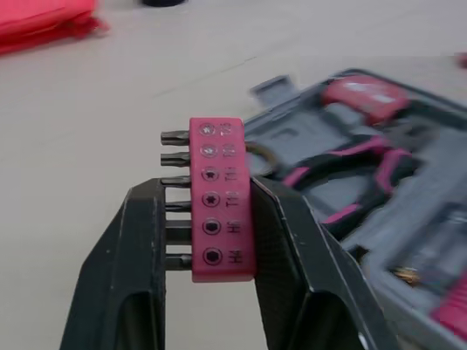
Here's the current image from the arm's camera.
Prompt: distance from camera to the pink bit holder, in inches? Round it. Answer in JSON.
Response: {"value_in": 3}

